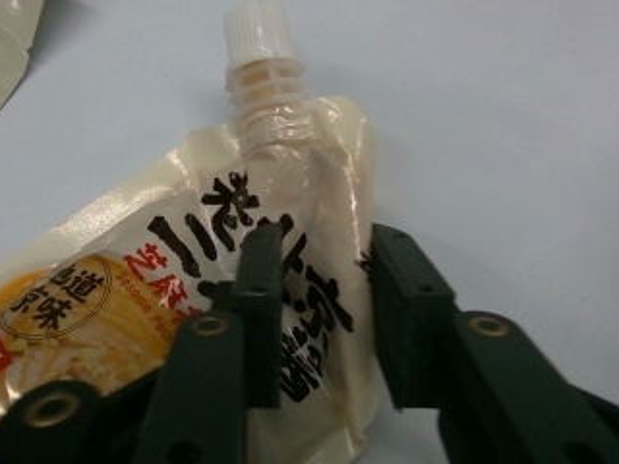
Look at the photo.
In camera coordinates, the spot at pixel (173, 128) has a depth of 131 millimeters.
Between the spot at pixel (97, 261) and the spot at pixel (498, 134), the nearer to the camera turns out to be the spot at pixel (97, 261).
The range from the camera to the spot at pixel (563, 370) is 112 millimeters.
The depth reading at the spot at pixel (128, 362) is 75 millimeters.
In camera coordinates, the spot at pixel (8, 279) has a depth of 107 millimeters.
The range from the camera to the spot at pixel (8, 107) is 129 millimeters.
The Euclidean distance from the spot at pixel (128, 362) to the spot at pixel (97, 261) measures 20 millimeters.
